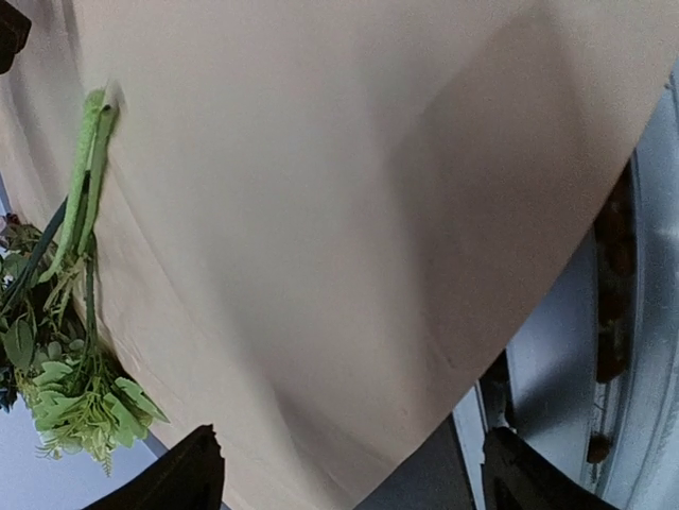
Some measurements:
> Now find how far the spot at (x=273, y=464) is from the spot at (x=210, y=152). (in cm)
18.1 cm
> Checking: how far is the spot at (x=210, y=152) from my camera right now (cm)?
9.1 cm
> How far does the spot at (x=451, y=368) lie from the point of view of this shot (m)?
0.085 m
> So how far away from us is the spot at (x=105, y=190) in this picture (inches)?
5.4 in
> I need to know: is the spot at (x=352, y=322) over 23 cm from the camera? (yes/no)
no
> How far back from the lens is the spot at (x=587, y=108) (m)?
0.045 m
